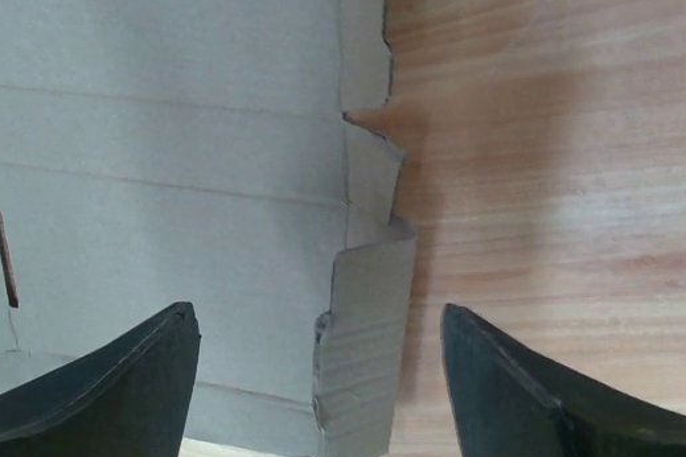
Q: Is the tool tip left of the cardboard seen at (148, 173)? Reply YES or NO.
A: NO
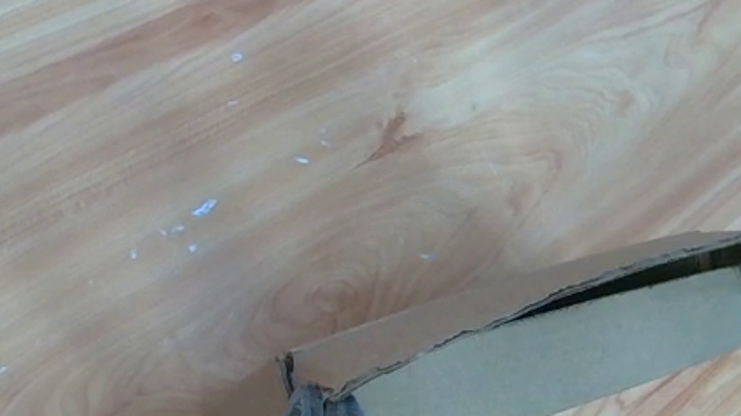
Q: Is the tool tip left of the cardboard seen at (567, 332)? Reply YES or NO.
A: YES
